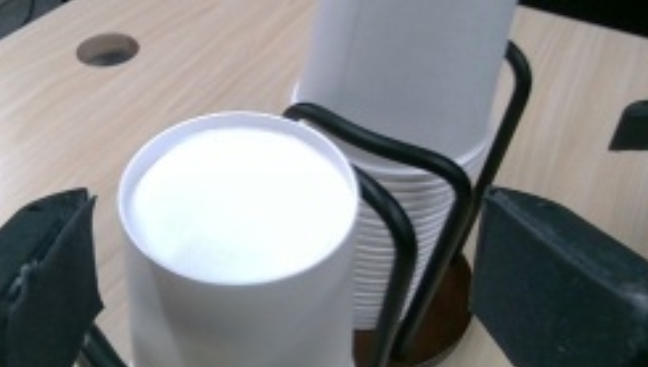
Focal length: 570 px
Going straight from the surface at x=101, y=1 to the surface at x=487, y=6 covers 417 mm.
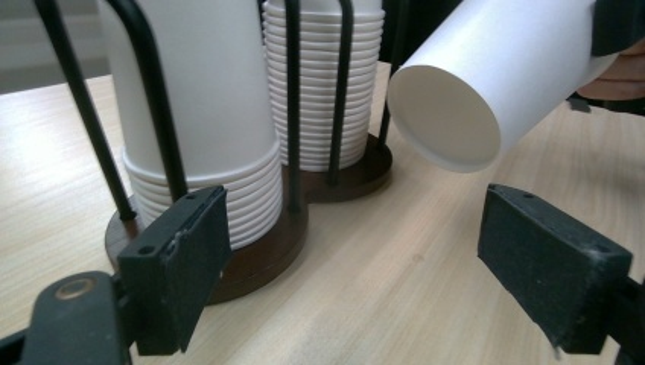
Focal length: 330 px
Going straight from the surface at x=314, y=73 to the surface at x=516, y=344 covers 169 mm.
